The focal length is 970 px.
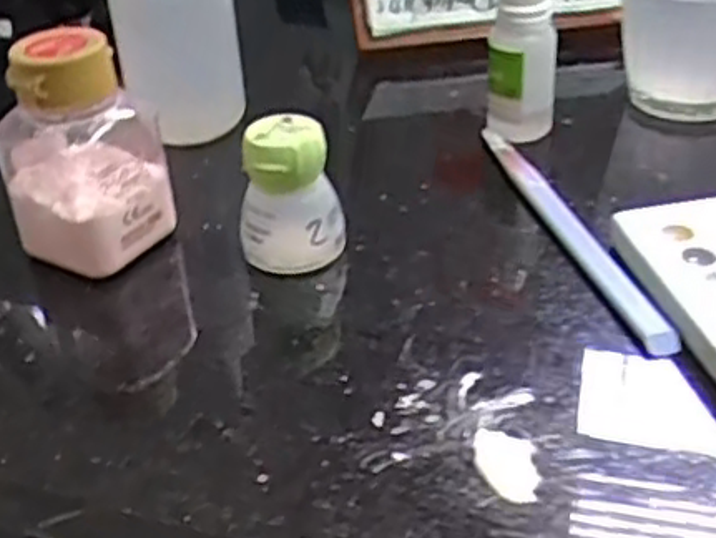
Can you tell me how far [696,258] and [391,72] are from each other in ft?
0.711

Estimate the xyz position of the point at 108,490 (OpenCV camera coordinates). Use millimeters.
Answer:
(-61, 54, 236)

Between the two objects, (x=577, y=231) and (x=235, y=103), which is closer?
(x=577, y=231)

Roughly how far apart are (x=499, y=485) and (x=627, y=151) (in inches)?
7.08

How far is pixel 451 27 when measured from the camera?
1.512ft

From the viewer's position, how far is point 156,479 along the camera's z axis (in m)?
0.238

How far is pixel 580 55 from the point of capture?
1.544 ft

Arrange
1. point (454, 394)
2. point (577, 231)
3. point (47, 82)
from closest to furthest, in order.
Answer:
point (454, 394)
point (47, 82)
point (577, 231)

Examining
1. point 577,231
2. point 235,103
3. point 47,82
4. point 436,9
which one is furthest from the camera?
point 436,9

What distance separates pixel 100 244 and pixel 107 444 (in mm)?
79

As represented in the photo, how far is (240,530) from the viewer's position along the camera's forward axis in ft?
0.732

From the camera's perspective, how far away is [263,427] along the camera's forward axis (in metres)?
0.250

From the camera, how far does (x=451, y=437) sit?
24.5 cm

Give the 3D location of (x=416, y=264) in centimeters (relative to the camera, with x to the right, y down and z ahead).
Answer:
(1.9, -0.1, 31.3)

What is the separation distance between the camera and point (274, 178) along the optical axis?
29.6cm

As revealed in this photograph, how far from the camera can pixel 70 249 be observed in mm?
307

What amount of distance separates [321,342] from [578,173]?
0.430ft

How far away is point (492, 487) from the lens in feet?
0.754

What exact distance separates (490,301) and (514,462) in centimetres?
6.8

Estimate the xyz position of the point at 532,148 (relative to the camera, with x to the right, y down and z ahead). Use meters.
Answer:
(0.067, -0.046, 0.372)

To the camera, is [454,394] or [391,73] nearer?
[454,394]

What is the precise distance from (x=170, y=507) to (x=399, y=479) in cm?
5.5

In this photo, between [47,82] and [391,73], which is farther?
[391,73]
